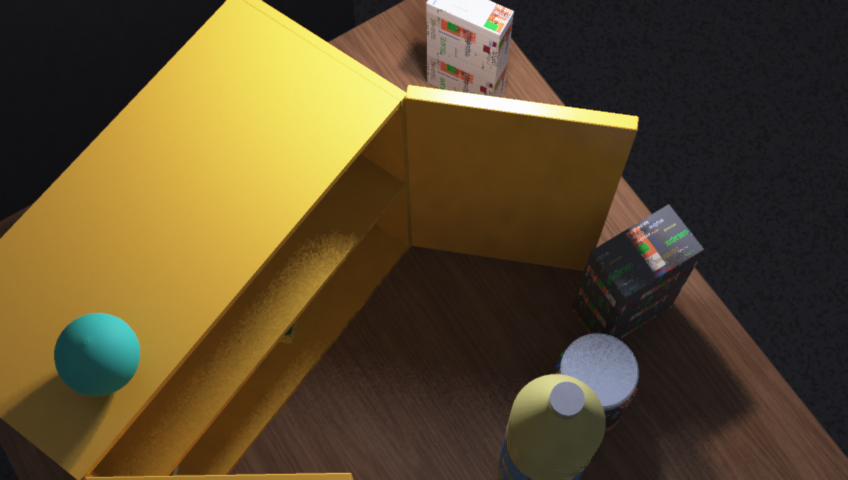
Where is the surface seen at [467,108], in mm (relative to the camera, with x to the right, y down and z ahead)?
(40, -121, 1033)

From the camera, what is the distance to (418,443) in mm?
1269

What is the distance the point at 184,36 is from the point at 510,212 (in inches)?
34.91

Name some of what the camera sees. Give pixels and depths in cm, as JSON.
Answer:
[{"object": "box", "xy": [636, 274], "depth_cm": 115.3}]

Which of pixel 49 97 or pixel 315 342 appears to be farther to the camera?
pixel 49 97

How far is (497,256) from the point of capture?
1347 millimetres

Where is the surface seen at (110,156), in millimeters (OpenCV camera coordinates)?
(-282, -75, 1012)

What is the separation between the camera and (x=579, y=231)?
1.242 meters

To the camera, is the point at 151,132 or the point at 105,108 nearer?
the point at 151,132

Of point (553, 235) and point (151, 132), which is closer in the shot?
point (151, 132)

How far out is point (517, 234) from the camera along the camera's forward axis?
1278mm

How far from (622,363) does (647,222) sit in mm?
150

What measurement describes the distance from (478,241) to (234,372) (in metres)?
0.347

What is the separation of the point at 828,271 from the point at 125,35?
4.708ft

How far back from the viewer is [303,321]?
4.321 ft

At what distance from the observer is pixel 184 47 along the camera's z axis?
3.465 ft

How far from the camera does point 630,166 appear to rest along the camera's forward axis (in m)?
2.371

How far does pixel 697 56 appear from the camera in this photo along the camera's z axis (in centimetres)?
247.4
